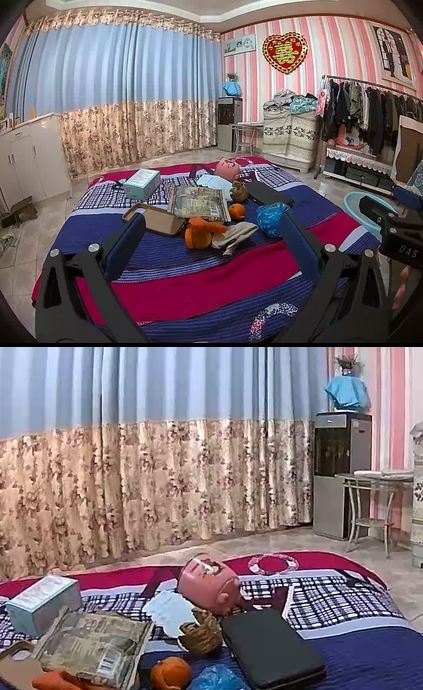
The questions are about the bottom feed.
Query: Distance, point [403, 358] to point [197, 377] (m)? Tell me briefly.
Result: Somewhere around 1.56 metres.
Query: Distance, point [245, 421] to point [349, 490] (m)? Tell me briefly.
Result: Somewhere around 0.97 metres.
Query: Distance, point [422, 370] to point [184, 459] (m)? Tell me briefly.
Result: Somewhere around 1.88 metres.
